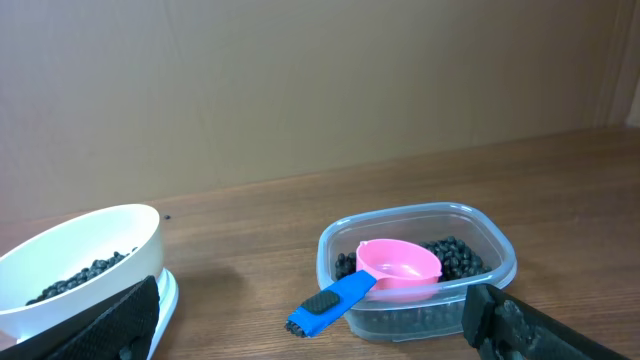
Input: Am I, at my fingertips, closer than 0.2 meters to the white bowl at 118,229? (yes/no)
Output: No
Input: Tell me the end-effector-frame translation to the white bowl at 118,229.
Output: Left 0.249 meters / down 0.152 meters / forward 0.265 meters
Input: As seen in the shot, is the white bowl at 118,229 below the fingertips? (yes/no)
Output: No
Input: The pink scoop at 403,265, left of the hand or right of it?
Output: Right
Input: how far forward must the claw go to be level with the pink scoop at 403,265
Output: 0.170 meters
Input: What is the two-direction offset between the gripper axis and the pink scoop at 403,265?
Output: Right 0.080 meters / down 0.127 meters
